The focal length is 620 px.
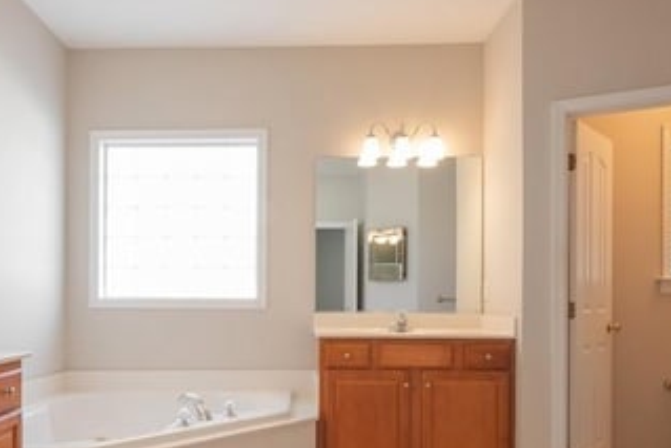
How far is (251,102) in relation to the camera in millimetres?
3941

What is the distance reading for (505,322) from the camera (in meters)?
3.45

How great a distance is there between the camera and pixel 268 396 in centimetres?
356

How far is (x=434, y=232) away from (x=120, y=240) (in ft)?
6.53

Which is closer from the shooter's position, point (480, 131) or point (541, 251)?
point (541, 251)

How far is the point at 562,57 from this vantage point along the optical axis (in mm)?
3303

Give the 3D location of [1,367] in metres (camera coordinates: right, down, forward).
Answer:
(-1.07, 0.46, 1.84)

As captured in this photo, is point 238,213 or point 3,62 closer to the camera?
point 3,62

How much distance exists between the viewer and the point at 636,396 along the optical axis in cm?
392

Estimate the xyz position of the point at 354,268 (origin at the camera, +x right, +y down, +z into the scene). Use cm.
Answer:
(11, 29, 389)

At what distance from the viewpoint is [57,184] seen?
3638mm

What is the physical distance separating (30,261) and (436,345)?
87.7 inches

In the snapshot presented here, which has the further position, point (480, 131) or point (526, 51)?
point (480, 131)

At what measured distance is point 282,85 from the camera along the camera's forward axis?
3.97m

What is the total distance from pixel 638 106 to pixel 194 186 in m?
2.46

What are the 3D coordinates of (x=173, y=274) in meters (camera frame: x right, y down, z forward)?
(-1.05, 0.33, 3.86)

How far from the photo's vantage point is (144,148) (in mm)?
3912

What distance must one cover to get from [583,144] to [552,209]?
1.38 feet

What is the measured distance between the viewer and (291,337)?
12.5ft

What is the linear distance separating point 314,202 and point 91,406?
182 centimetres

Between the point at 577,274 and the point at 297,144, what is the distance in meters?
1.78
